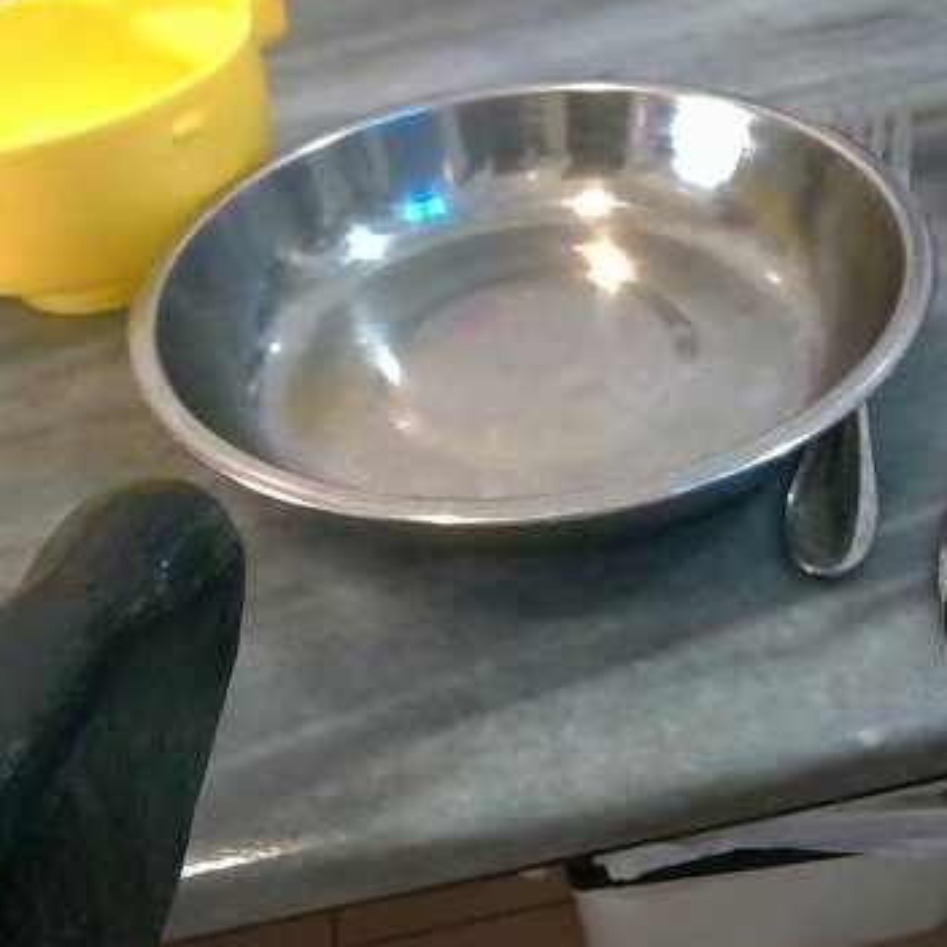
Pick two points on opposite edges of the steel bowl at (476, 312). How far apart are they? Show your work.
Actual size ≈ 15.2 cm
Edge pixels: (130, 337), (929, 280)
Size in pixels = √((929 - 130)² + (337 - 280)²) = 801 px
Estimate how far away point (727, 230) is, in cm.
25.6
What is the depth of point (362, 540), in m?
0.207
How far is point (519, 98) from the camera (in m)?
0.269
